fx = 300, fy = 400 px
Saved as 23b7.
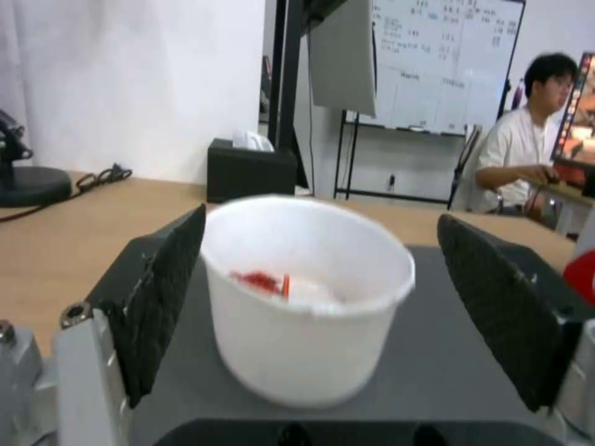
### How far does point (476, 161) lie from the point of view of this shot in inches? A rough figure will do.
82

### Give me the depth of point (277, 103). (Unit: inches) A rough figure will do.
40

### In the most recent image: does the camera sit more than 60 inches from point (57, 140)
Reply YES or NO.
NO

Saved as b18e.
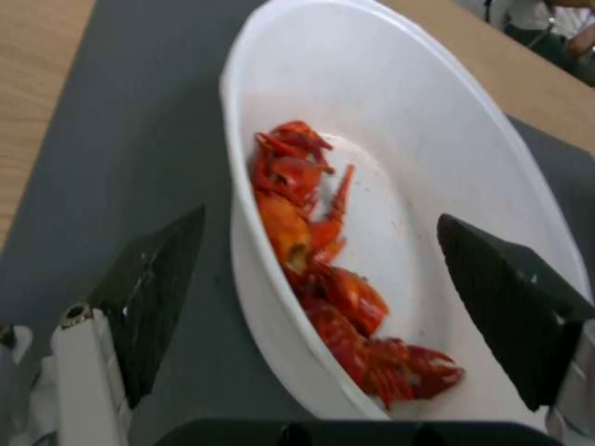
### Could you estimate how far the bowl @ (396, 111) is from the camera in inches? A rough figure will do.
11

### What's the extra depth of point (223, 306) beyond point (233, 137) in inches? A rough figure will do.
3

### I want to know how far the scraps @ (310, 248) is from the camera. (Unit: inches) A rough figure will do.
8

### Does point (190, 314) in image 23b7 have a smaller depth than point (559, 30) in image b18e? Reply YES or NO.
YES

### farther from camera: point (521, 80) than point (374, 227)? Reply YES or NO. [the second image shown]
YES

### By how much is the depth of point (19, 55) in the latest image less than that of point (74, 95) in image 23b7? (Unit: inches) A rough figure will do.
20

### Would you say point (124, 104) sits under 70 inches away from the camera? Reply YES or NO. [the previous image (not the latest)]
YES

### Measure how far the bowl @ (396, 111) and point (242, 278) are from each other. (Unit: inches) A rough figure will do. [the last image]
7

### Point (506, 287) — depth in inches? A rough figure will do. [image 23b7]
4

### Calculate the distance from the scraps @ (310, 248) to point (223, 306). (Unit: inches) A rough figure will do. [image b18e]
3

